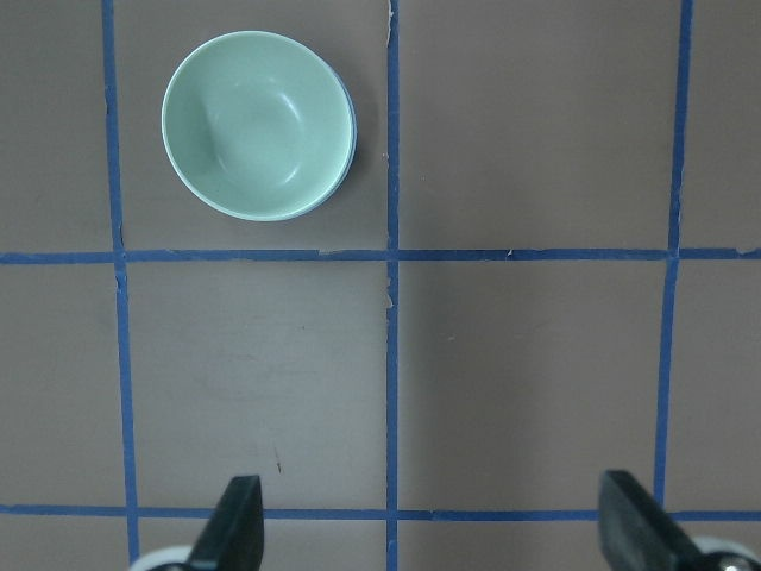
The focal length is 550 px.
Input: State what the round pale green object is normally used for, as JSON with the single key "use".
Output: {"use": "holding food"}
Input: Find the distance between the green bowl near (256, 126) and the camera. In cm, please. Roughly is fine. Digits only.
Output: 46
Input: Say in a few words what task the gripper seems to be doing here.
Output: Probably picking up or moving a bowl
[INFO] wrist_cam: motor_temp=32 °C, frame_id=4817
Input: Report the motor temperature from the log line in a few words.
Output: 32 °C
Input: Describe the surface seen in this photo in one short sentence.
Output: It is a flat grey-brown surface marked with a grid of blue lines.
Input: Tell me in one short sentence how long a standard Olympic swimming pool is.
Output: A standard Olympic swimming pool is 50 metres long.
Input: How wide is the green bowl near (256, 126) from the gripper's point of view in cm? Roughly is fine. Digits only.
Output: 14
